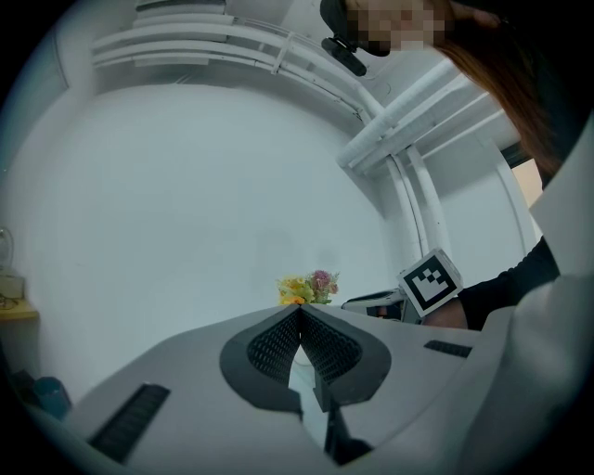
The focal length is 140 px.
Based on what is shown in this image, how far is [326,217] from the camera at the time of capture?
2.828ft

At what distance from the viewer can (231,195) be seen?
0.636 metres

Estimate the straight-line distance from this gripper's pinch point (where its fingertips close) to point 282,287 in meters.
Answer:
0.359

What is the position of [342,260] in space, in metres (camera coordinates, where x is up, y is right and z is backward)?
(-0.146, 0.274, -0.832)

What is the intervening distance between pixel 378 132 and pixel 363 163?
1.173ft

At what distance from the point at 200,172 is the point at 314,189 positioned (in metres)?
0.669

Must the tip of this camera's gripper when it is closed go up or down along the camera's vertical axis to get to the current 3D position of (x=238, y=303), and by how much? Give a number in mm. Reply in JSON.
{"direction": "down", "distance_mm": 231}

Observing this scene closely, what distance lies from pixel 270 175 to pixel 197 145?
0.468 meters

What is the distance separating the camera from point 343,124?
4.592 ft

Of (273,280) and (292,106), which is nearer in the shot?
(273,280)

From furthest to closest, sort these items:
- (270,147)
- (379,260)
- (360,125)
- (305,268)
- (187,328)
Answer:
(360,125) → (379,260) → (270,147) → (305,268) → (187,328)

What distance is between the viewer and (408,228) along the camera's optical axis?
815 millimetres

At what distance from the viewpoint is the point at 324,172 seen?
97.4cm

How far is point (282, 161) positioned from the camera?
0.826m

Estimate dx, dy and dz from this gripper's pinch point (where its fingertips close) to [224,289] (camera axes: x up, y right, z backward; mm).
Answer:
(-169, -313, -413)

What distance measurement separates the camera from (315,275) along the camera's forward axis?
19.22 inches

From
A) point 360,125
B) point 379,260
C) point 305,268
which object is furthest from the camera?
point 360,125

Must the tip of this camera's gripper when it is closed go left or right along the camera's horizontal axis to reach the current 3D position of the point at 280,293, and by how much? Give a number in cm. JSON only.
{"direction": "left", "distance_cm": 6.5}

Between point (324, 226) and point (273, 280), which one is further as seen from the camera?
point (324, 226)

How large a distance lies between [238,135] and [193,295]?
91.5 cm

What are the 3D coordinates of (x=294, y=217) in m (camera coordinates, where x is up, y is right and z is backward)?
(0.105, -0.015, -0.761)

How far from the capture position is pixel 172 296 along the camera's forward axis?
42.2cm

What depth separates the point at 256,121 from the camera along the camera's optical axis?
82.8 centimetres

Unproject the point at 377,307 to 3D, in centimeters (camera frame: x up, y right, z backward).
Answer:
(-11.3, 12.7, -19.2)

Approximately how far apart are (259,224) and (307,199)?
1.117ft

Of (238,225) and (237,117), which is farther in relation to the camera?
(237,117)

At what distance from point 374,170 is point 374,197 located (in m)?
0.317
